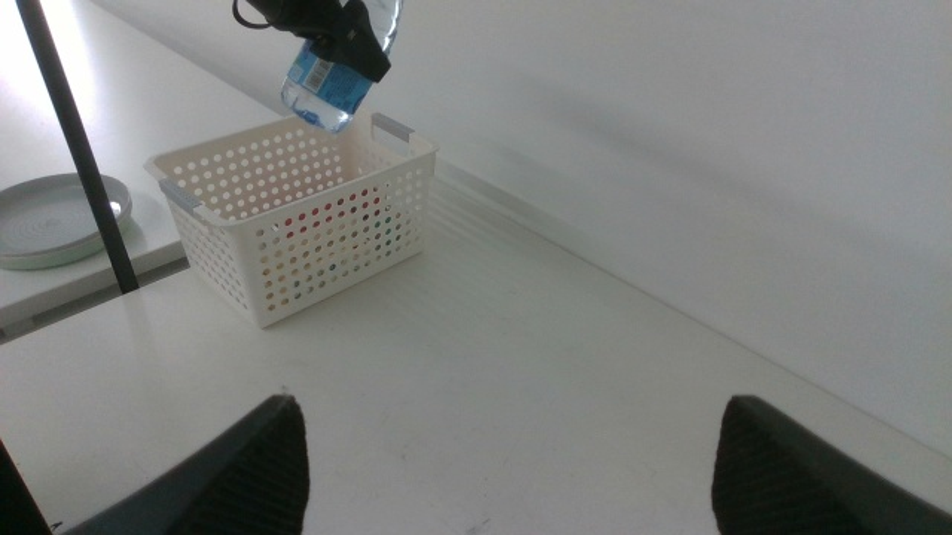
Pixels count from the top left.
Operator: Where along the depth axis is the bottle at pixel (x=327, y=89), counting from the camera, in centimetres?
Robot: 55.2 cm, roughly.
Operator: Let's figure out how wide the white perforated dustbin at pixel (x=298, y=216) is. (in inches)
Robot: Maybe 11.4 in.
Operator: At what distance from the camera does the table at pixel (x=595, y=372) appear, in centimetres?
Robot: Maybe 67.6 cm.
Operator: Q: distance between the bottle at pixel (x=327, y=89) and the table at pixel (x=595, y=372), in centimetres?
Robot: I'd say 37.0 cm.
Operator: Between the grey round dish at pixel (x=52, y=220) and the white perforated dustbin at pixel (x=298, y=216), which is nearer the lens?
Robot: The white perforated dustbin, it seems.
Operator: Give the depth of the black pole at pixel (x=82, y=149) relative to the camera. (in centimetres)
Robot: Roughly 63.5 cm.
